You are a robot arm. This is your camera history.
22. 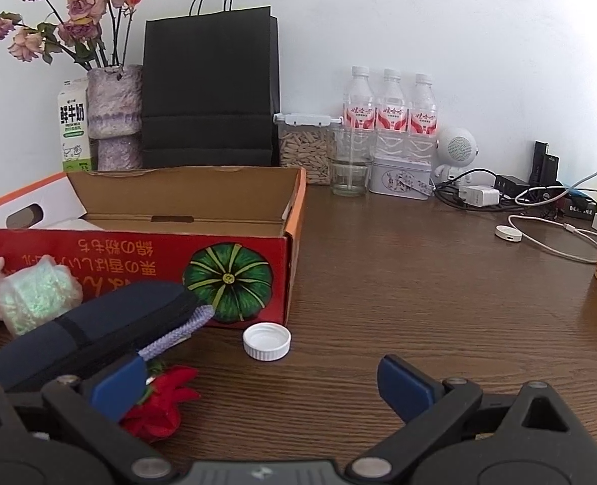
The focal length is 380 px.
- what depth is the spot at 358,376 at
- ~8.5 inches
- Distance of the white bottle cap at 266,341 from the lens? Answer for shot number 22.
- ~9.0 inches
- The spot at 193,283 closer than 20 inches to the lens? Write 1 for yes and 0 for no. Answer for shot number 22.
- 1
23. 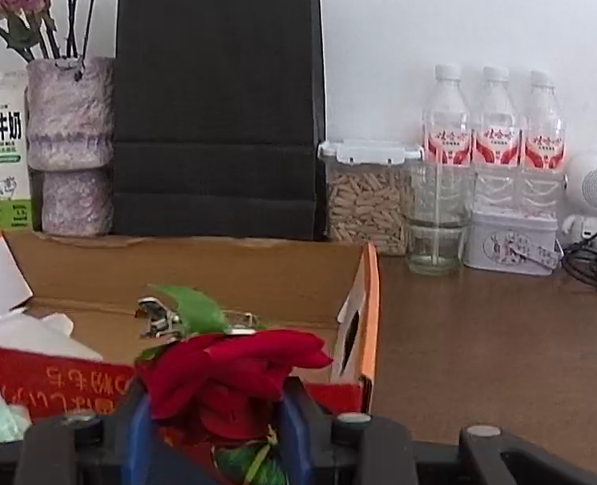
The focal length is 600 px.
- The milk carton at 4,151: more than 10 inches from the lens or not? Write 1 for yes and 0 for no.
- 1
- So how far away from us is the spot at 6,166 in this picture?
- ~29.9 inches
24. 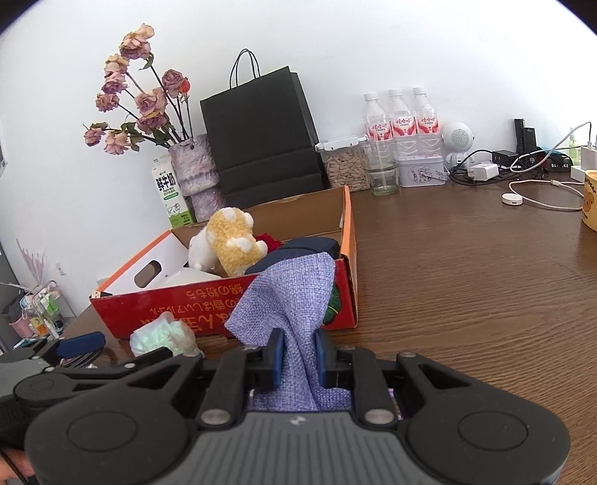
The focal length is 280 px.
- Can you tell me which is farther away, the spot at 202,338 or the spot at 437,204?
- the spot at 437,204
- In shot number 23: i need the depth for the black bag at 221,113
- ~26.8 inches
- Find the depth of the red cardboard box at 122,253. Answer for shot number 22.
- ~9.0 inches
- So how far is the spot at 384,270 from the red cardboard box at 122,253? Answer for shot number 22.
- ~9.2 inches
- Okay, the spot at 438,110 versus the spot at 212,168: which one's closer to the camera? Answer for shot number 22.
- the spot at 212,168
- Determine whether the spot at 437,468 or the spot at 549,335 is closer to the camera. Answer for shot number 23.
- the spot at 437,468
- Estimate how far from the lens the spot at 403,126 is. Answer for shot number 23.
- ~29.9 inches
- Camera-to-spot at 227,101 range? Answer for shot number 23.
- ~26.6 inches
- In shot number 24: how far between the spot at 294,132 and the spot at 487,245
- ~18.2 inches
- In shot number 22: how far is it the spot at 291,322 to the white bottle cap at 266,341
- ~1.6 inches
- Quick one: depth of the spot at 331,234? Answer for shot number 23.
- ~27.6 inches
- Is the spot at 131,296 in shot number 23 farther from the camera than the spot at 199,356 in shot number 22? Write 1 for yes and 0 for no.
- 1
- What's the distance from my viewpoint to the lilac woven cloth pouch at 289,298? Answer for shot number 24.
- ~5.9 inches
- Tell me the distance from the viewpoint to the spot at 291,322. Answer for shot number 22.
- ~10.5 inches
